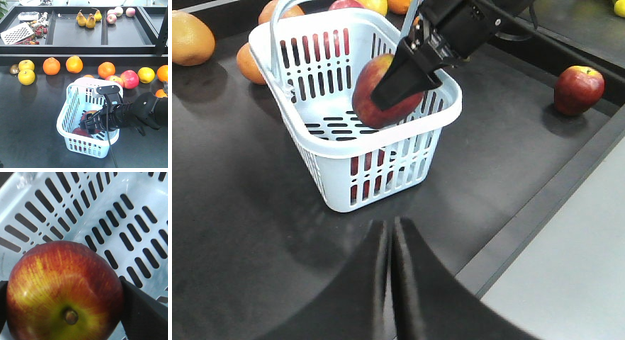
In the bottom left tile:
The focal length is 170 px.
- claw tip to the apple at 64,291 distance (cm): 3
